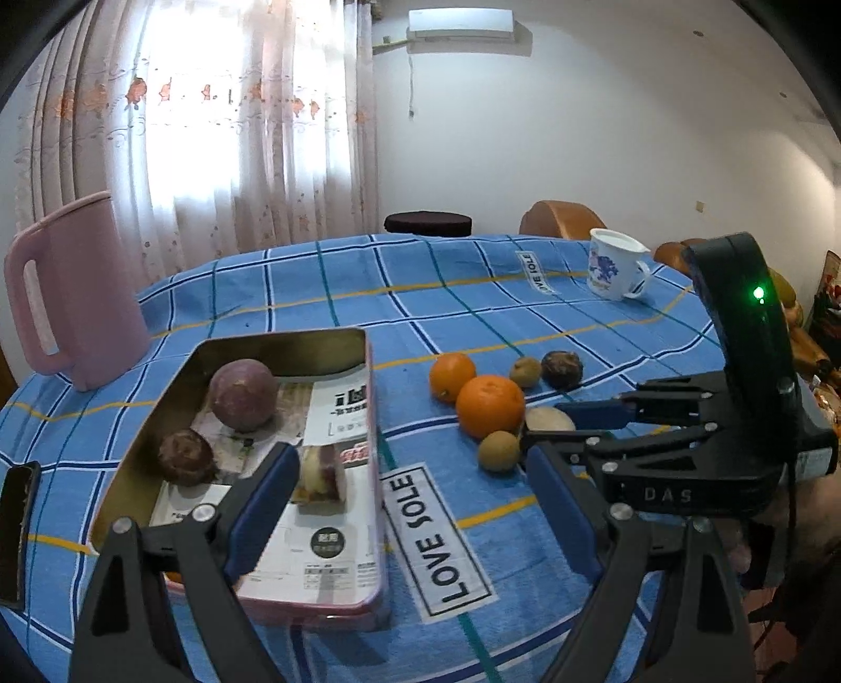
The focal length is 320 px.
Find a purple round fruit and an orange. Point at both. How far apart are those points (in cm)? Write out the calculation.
Purple round fruit: at (243, 387), depth ≈ 18.6 cm
Orange: at (492, 404), depth ≈ 19.6 cm
Gap in the image plane ≈ 15.9 cm
Depth gap = 19.6 - 18.6 = 1.0 cm
Straight-line distance = sqrt(gap in the image plane^2 + depth gap^2) = sqrt(15.9^2 + 1.0^2) = 15.9 cm
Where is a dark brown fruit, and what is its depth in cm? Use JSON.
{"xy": [185, 456], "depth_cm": 15.5}
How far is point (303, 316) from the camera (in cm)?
36.3
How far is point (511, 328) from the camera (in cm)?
34.3
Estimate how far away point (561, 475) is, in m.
0.087
